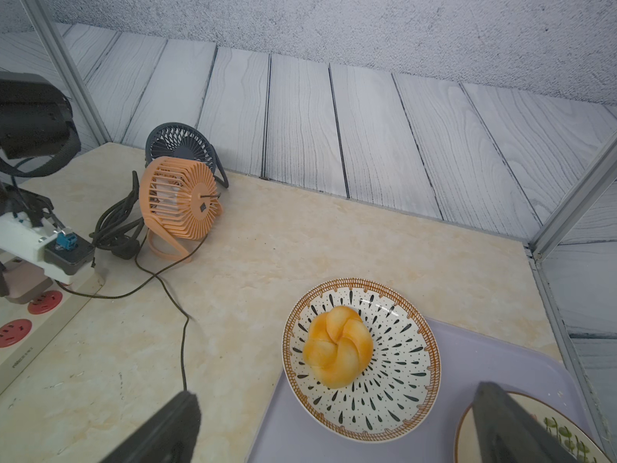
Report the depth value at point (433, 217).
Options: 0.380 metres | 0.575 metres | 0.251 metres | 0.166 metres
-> 0.575 metres
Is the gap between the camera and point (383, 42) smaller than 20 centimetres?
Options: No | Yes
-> No
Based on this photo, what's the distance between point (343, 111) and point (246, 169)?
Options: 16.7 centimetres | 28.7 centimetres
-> 28.7 centimetres
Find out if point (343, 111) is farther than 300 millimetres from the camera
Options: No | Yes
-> Yes
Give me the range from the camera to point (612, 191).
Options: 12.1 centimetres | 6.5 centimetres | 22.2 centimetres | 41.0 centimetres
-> 41.0 centimetres
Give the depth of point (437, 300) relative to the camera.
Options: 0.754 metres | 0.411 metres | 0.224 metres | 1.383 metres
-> 0.411 metres
